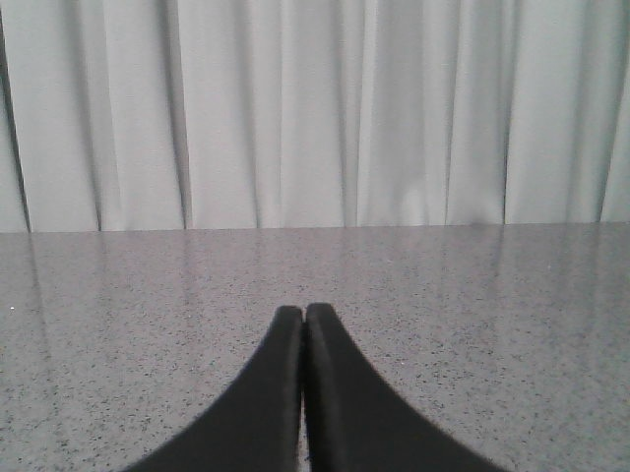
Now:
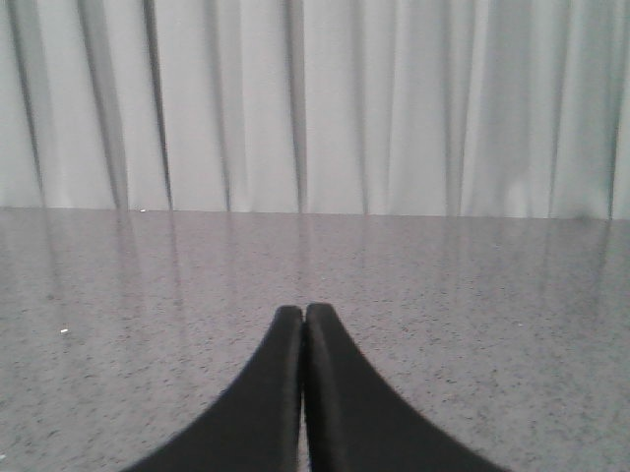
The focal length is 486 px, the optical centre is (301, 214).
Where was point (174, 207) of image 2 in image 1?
[32, 229]
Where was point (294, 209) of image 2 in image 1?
[178, 226]
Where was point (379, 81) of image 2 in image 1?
[265, 82]
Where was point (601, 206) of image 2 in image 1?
[495, 212]
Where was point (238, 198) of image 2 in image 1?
[111, 215]
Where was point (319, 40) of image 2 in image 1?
[195, 35]
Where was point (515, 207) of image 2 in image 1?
[411, 215]
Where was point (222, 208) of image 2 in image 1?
[92, 228]
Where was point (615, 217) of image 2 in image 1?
[508, 223]
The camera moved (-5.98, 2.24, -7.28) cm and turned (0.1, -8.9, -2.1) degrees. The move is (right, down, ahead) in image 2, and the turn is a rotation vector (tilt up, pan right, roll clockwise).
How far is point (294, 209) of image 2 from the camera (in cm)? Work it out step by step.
Match in image 1: (178, 226)
Lens distortion: small
Corrected for the turn = (178, 226) rotated by (-0.1, 8.9, 2.1) degrees = (256, 223)
Parallax in x = 256 - 294 = -38 px
Pixels from centre = 256 - 301 = -45 px
Depth = (focal length * move right - pixels from centre * move ahead) / parallax = (486 * (-5.98) - (-45) * (-7.28)) / (-38) = (-2906.28 - 327.6) / (-38) = -3233.88 / (-38) = 85.1 cm
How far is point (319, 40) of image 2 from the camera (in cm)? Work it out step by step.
Match in image 1: (195, 35)
Lens distortion: small
Corrected for the turn = (195, 35) rotated by (-0.1, 8.9, 2.1) degrees = (279, 37)
Parallax in x = 279 - 319 = -40 px
Pixels from centre = 279 - 301 = -22 px
Depth = (focal length * move right - pixels from centre * move ahead) / parallax = (486 * (-5.98) - (-22) * (-7.28)) / (-40) = (-2906.28 - 160.16) / (-40) = -3066.44 / (-40) = 76.7 cm
